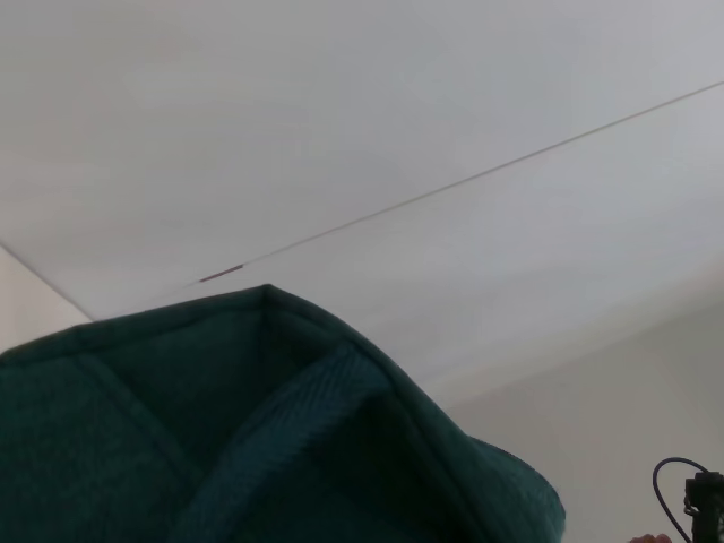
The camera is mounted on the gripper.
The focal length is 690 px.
**Question:** What is the depth separation between the surface at 108,61 and the surface at 464,267, the farther of the two, in centimeters? Tell me briefly.
**Answer:** 48.4 centimetres.

**Question:** The surface at 108,61 from the surface at 275,200, distance, in centimeters? Tell me briefly.
**Answer:** roughly 20.8 centimetres

**Question:** How far does the surface at 628,91 lie from the point of view of this shot, in centimeters? Tell me briefly.
**Answer:** The surface at 628,91 sits about 63.9 centimetres away.

**Question:** Compared with the surface at 696,302, is the surface at 406,203 closer to the camera?
**Answer:** yes

**Question:** Estimate how far the surface at 406,203 lies from the surface at 696,302 in the physical scene. Use centimeters. Tell me briefly.
**Answer:** Straight line: 124.8 centimetres.

**Question:** The surface at 160,115 closer than 76 centimetres to the lens?
**Answer:** yes

**Question:** Distance of the surface at 275,200 from the lens, in centimeters? Tell me briefly.
**Answer:** 57.8 centimetres.

